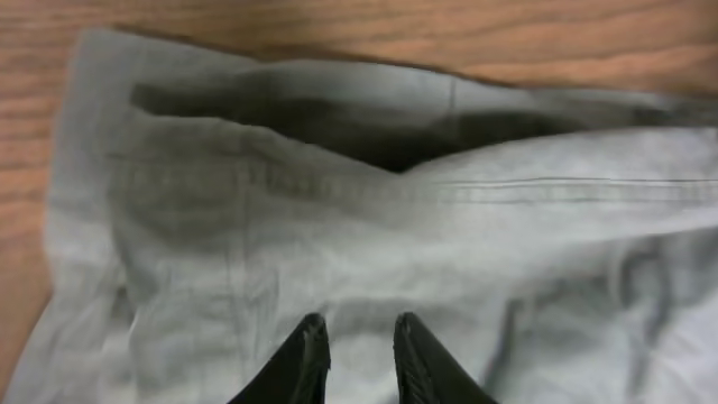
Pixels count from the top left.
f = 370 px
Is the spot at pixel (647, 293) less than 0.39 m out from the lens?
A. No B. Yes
B.
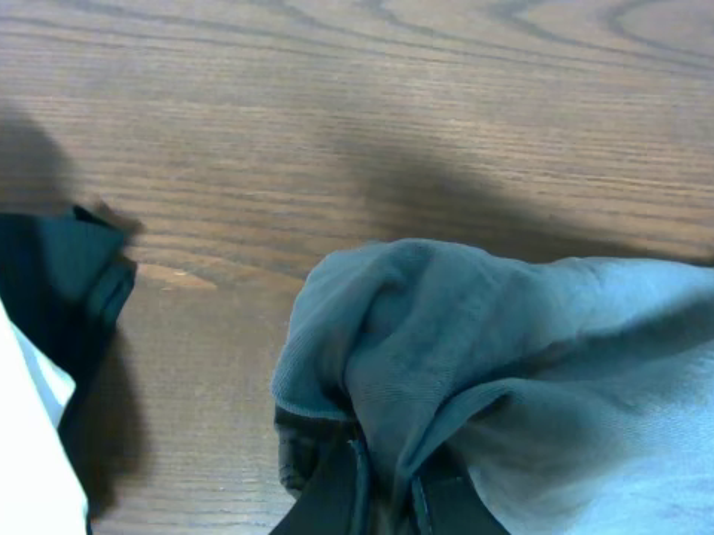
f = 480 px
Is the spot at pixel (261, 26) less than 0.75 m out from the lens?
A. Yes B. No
A.
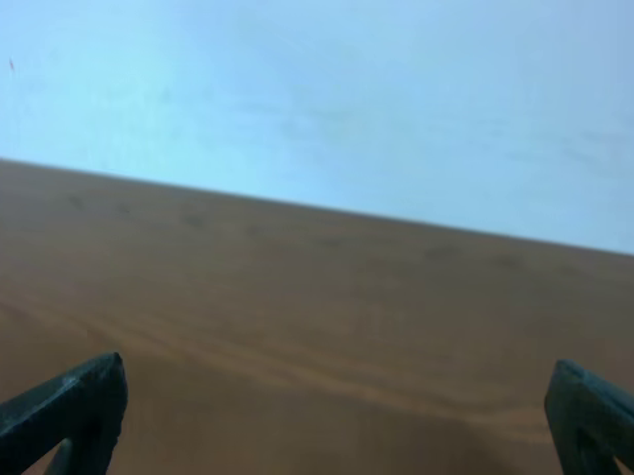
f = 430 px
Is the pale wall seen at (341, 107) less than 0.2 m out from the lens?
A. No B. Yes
A.
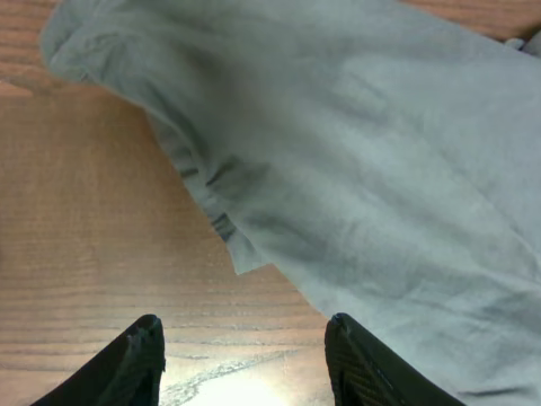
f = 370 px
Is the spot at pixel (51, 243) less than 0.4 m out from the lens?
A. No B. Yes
B.
